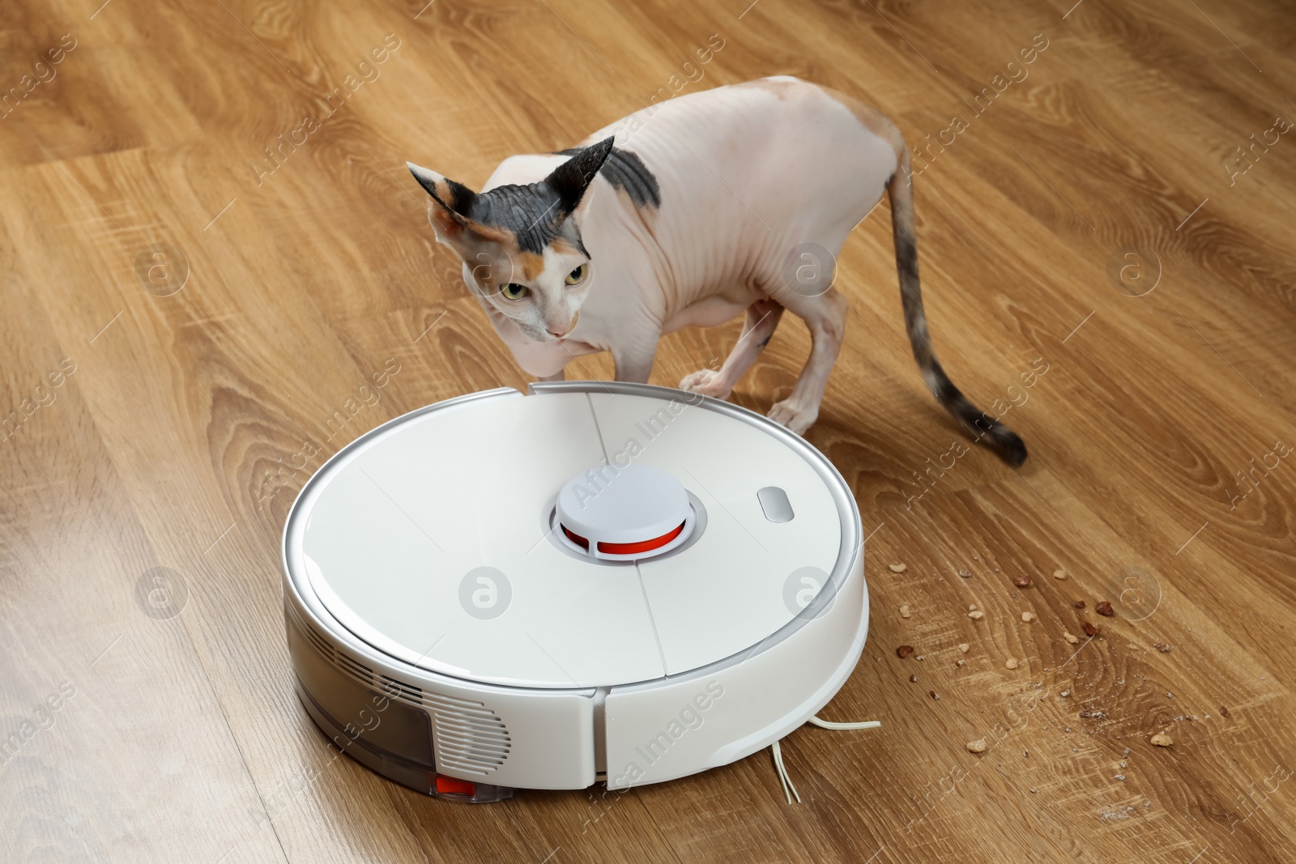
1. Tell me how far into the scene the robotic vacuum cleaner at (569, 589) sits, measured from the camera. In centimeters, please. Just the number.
112.4
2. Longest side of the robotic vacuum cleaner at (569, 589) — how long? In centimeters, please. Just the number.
34.5
